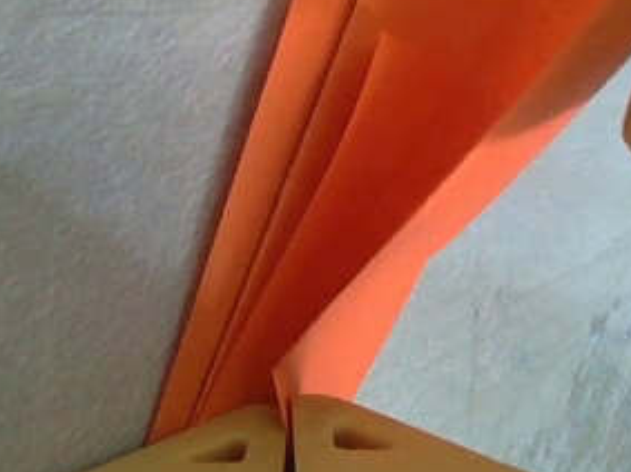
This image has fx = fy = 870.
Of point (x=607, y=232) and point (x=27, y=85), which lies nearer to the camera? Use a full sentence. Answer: Of point (x=607, y=232) and point (x=27, y=85), the one in front from the camera's view is point (x=27, y=85).
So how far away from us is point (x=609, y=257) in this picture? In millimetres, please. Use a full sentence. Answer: From the lens, point (x=609, y=257) is about 185mm away.
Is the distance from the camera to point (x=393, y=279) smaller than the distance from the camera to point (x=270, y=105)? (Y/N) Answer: N.
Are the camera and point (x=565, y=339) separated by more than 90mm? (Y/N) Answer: Y.
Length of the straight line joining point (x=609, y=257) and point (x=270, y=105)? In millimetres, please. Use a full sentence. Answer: In the real scene, point (x=609, y=257) and point (x=270, y=105) are separated by 124mm, point to point.
